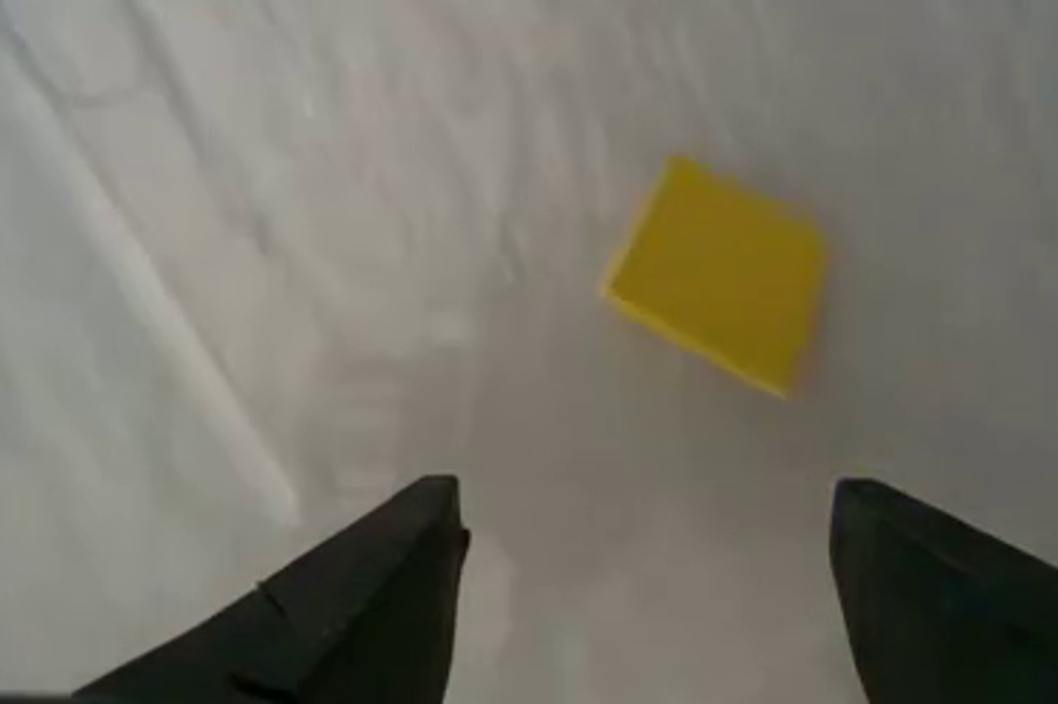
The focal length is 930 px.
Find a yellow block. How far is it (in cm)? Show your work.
Location: (719, 273)
Edges: (635, 221), (818, 321)
Apparent span = sqrt((818 - 635)**2 + (321 - 221)**2) = 209 px
Actual span ~ 3.4 cm
Depth = focal length * actual span / apparent span = 930 * 3.4 / 209 = 15.1 cm
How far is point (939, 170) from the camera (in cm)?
15.3
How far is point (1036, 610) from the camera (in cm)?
7.1
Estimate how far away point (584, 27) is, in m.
0.152
